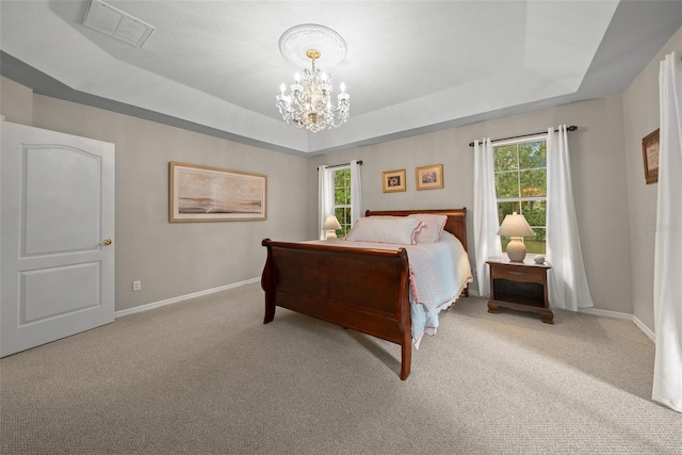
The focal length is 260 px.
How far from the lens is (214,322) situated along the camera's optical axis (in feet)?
9.57

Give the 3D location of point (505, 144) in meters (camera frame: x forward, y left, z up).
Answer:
(3.46, -2.17, 1.09)

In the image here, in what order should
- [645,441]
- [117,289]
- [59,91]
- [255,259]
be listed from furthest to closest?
1. [255,259]
2. [117,289]
3. [59,91]
4. [645,441]

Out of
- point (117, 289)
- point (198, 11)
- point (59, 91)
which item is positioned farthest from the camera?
point (117, 289)

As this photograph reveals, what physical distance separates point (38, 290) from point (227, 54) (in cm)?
284

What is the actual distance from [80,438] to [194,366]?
717 millimetres

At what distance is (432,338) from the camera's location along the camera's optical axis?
2471mm

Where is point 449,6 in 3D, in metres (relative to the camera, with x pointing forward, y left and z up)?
(2.01, -0.83, 1.69)

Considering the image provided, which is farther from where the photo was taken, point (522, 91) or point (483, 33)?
point (522, 91)

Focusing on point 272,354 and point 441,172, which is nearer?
point 272,354

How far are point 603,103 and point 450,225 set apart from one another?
2.08 meters

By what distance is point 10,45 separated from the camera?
6.75 ft

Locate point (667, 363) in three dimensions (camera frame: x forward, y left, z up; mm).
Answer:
(1535, -1905, -796)

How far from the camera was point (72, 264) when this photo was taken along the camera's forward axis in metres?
2.66

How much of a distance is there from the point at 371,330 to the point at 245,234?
3.15m

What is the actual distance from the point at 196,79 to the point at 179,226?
192cm

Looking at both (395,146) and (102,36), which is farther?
(395,146)

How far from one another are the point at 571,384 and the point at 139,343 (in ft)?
11.4

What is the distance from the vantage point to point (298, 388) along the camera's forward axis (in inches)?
69.6

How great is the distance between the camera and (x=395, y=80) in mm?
3127

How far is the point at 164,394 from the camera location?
1709mm

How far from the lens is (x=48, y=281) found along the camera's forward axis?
2.51 meters

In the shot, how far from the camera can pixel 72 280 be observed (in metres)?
2.66
